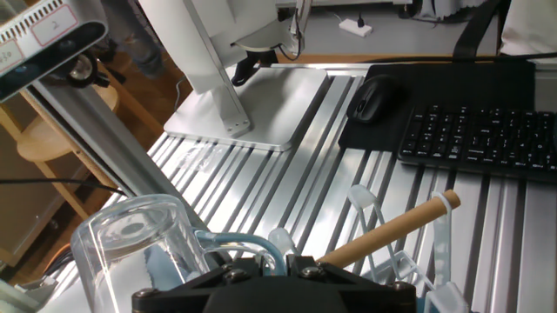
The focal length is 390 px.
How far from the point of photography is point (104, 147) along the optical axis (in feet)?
1.032

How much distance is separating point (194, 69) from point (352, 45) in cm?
176.8

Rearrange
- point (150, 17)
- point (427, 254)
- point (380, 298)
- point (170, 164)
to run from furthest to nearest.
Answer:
point (170, 164)
point (150, 17)
point (427, 254)
point (380, 298)

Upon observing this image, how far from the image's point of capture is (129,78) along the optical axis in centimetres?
286.3

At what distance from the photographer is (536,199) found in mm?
461

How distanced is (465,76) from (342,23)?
1897 mm

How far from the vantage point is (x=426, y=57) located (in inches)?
28.18

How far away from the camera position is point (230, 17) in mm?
563

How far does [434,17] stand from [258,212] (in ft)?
6.553

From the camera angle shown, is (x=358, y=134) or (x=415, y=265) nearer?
(x=415, y=265)

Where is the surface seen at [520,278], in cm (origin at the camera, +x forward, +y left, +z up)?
(40.8, -24.8, -13.0)

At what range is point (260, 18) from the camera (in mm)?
594

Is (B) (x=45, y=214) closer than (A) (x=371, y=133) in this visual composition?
No

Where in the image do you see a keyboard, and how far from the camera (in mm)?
(474, 135), 524 mm

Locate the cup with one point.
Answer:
(137, 242)

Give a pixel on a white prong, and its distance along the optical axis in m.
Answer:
[365,201], 0.329 m

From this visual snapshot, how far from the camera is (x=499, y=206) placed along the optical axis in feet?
1.536

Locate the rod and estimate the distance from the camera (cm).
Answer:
(392, 229), 28.3 cm

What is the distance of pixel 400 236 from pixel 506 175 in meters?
0.277

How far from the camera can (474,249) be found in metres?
0.443

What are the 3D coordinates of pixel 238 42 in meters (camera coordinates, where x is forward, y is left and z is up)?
(0.604, 0.066, 0.170)
